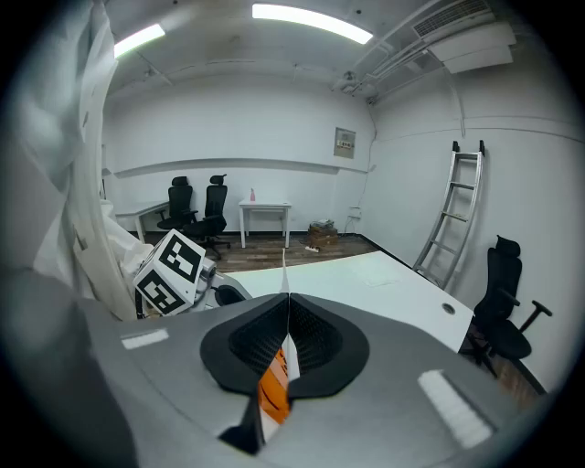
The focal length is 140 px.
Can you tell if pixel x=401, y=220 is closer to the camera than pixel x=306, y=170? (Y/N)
Y
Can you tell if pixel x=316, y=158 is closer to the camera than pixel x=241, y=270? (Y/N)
N
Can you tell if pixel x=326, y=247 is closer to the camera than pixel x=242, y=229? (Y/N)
N
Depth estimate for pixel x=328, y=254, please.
approximately 2.10 m
